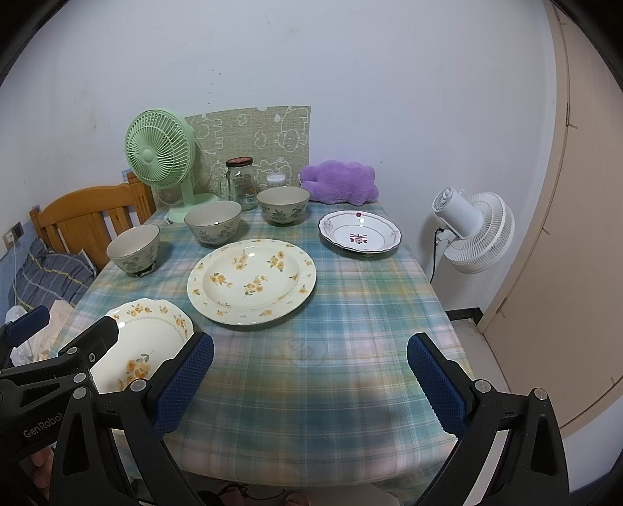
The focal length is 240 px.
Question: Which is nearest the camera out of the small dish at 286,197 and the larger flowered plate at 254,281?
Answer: larger flowered plate

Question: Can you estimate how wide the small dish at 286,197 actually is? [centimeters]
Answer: 10.3

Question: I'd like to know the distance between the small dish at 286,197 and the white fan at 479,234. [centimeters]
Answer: 56.7

